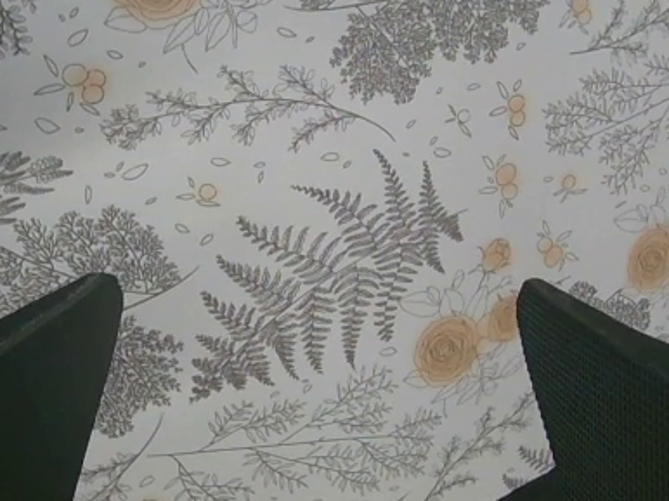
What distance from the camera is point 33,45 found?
251 millimetres

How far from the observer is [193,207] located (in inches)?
11.57

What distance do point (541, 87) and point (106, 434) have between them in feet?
0.89

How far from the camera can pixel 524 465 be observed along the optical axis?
0.42 meters

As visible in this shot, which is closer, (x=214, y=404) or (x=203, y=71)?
(x=203, y=71)

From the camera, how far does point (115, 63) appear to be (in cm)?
26.4

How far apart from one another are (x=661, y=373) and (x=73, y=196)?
23.8cm

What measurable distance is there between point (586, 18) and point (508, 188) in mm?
96

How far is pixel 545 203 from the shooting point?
0.37 meters

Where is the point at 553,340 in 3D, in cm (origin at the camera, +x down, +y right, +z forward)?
(1.7, 4.0, 12.8)

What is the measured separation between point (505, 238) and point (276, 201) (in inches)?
5.17

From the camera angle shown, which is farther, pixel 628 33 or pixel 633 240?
pixel 633 240

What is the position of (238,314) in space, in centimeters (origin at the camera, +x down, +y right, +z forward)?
(2.9, -4.5, 31.7)

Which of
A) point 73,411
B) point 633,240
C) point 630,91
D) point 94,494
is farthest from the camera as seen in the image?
point 633,240

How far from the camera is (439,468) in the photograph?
394 millimetres

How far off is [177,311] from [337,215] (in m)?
0.09

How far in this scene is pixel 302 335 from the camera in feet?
1.09

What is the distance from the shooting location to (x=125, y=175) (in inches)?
10.97

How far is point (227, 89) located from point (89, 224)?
8.1cm

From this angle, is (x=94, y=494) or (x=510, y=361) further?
(x=510, y=361)

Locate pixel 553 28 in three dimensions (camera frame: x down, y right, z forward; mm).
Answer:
(-112, 111, 339)

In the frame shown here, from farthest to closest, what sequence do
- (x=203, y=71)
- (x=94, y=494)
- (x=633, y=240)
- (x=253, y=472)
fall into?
(x=633, y=240) → (x=253, y=472) → (x=94, y=494) → (x=203, y=71)

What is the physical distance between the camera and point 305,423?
35.0 cm
